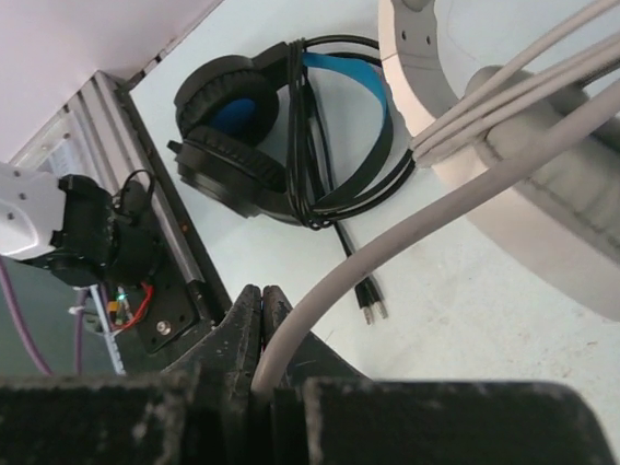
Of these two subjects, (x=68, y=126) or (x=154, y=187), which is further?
(x=68, y=126)

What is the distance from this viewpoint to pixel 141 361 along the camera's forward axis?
469 mm

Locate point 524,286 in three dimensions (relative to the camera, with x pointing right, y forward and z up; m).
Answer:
(0.153, 0.354, -0.039)

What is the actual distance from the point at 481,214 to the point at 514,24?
310mm

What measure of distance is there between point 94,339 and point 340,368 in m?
0.501

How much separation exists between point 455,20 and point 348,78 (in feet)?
0.344

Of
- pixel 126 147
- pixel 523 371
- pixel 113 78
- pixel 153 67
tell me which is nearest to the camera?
pixel 523 371

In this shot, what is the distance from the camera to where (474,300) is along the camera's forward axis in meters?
0.364

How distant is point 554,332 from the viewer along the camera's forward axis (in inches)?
13.31

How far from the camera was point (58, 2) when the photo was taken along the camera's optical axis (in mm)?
545

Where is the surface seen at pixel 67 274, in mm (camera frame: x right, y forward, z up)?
(-214, 395, -37)

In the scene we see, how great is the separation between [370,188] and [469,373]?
6.18 inches

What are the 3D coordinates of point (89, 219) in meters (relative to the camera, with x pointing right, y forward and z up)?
(-0.191, 0.390, 0.011)

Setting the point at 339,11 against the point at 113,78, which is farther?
the point at 113,78

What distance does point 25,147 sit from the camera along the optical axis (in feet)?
2.167

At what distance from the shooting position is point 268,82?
0.435 meters

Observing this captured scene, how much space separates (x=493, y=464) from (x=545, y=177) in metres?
0.144

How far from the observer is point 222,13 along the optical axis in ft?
1.861

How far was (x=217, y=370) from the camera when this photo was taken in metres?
0.081

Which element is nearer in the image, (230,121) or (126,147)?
(230,121)

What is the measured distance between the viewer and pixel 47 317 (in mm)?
548

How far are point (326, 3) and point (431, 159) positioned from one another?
1.226 feet

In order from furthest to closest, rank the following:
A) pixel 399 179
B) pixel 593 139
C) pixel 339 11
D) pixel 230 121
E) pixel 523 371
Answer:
pixel 339 11, pixel 230 121, pixel 399 179, pixel 523 371, pixel 593 139
